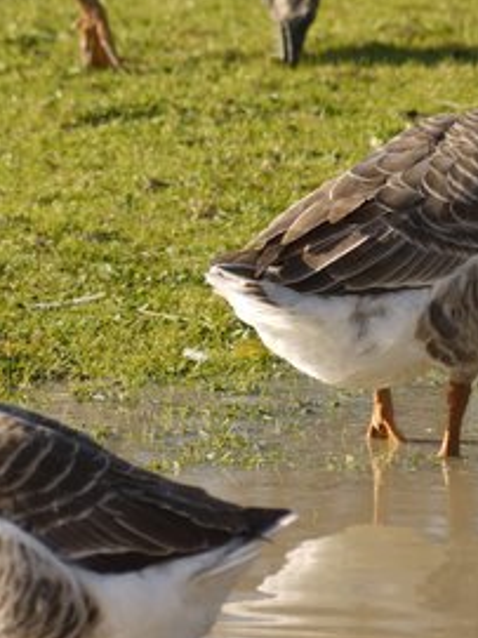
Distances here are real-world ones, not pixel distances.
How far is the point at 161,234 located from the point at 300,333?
506 cm

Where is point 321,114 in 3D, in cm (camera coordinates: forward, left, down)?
(2515, -41, -102)

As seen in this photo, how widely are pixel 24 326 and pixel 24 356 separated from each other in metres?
0.60

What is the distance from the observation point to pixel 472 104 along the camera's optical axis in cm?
2516

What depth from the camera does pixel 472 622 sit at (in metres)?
13.8

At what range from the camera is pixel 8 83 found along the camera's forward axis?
26409 mm

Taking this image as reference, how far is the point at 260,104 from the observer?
83.5 ft

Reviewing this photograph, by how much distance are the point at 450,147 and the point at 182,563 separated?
5.74m

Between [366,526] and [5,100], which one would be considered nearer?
[366,526]

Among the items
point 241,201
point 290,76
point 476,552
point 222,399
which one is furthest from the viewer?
point 290,76

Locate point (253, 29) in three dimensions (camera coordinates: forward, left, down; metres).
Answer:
(28.54, -0.08, -1.64)

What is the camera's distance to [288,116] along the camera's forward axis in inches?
988

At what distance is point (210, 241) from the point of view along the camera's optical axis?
21.5 metres

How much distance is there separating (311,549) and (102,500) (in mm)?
2888

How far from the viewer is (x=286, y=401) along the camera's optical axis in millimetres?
18463

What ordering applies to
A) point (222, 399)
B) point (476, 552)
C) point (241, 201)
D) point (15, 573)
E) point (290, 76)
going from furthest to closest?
point (290, 76), point (241, 201), point (222, 399), point (476, 552), point (15, 573)

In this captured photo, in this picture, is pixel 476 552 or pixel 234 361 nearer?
pixel 476 552

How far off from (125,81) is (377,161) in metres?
8.64

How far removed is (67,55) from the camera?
90.2 feet

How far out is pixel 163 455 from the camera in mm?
16742

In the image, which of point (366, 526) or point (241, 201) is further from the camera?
point (241, 201)

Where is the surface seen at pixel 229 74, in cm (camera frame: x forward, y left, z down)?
(2661, 5, -129)

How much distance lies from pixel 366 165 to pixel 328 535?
2.65 metres
